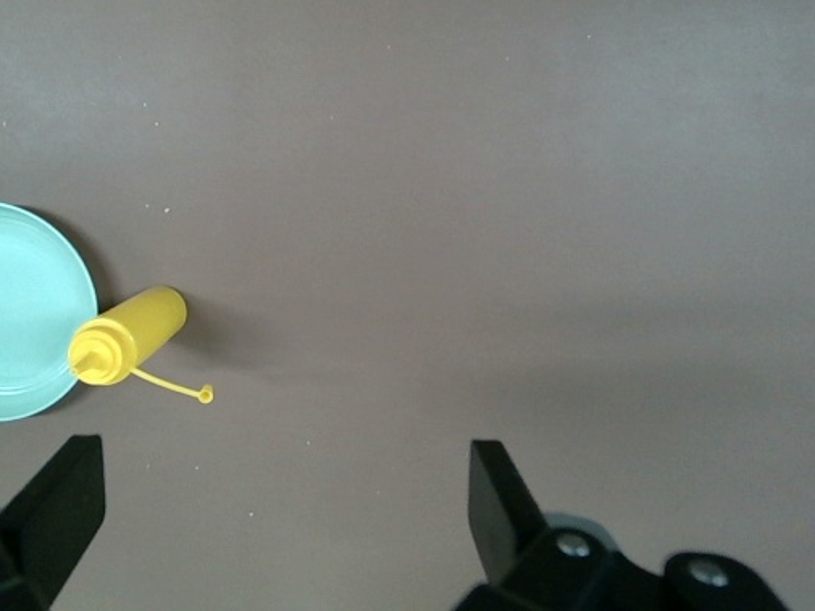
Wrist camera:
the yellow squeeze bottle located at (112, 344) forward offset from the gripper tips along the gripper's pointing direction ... 25 cm
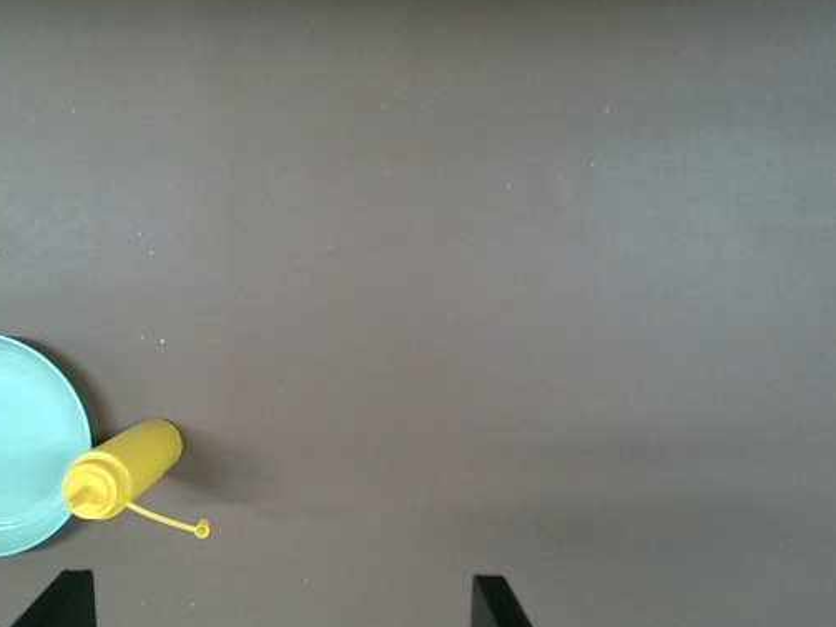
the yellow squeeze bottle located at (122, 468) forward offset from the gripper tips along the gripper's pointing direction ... 26 cm
